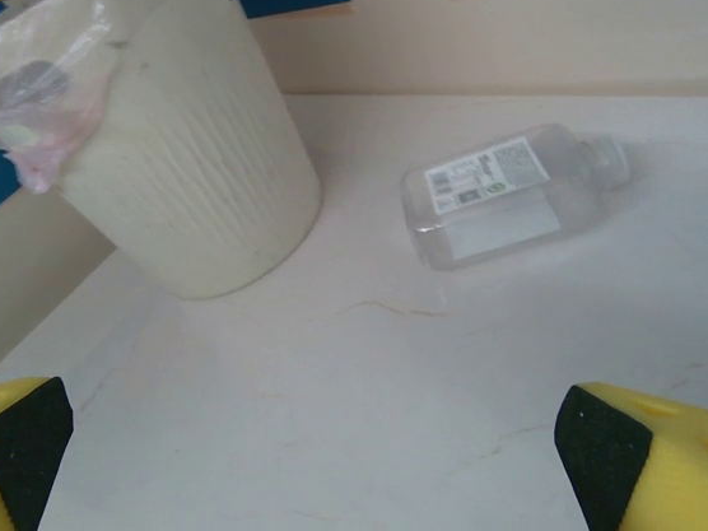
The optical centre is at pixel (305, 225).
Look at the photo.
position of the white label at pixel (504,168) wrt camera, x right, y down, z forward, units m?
(0.154, -0.044, 0.387)
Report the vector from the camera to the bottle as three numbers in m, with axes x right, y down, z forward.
(0.163, -0.027, 0.361)
